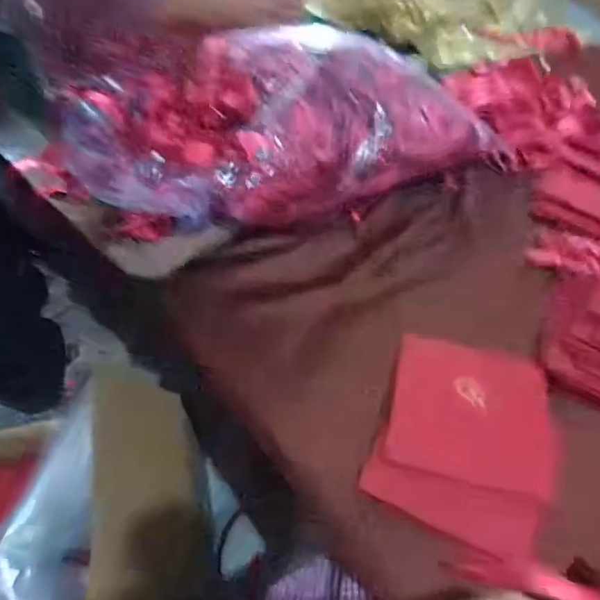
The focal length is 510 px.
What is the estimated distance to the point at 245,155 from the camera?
1.837 feet

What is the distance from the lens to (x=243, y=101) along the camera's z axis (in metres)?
0.601

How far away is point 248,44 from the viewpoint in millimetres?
624

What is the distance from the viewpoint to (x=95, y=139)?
0.653 metres

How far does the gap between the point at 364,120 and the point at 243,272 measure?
238 mm

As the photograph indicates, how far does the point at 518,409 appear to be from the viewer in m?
0.465

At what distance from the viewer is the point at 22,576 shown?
50.7 centimetres

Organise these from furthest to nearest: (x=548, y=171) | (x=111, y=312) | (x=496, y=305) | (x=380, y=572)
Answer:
(x=111, y=312) > (x=548, y=171) > (x=496, y=305) > (x=380, y=572)

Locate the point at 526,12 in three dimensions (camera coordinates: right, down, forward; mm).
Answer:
(453, -577, 1015)

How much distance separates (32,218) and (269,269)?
0.710 meters

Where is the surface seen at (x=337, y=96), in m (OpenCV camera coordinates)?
(0.045, -0.248, 0.618)

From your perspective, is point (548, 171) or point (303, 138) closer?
point (303, 138)

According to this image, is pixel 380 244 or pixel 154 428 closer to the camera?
pixel 380 244

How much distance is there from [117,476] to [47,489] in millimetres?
158

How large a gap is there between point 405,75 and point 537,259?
28.0 centimetres

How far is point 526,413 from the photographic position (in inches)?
18.13

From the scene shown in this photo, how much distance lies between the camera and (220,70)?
1.992 ft

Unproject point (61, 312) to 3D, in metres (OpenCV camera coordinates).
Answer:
(-0.519, 0.026, 1.119)

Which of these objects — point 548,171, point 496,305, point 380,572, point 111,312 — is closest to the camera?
point 380,572

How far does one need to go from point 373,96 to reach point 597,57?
25.68 inches

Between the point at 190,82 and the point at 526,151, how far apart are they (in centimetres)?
45.7

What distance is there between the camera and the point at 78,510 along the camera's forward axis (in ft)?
1.897

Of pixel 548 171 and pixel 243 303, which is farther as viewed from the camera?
pixel 548 171
